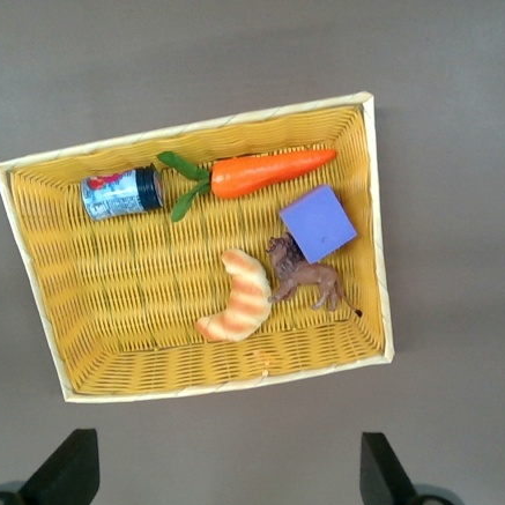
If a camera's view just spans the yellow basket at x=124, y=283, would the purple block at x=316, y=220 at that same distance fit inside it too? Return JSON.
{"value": "yes"}
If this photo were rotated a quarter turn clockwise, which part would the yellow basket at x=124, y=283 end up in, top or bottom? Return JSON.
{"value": "top"}
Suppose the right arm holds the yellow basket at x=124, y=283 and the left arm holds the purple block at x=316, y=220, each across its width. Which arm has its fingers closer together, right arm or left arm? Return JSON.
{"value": "left arm"}
